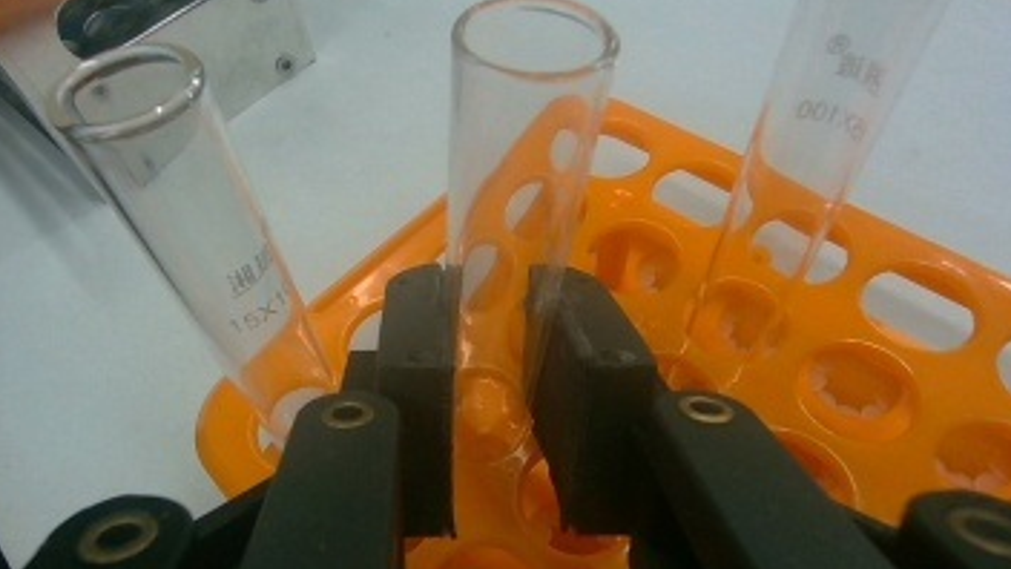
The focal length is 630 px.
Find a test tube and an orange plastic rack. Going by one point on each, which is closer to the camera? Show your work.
Test tube: at (865, 21), depth ~ 6.8 cm
Orange plastic rack: at (894, 412), depth ~ 10.3 cm
Comparison: 6.8 < 10.3
Closer to the camera: test tube
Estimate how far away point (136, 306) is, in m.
0.196
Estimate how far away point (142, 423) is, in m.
0.173
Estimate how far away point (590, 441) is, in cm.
7.8
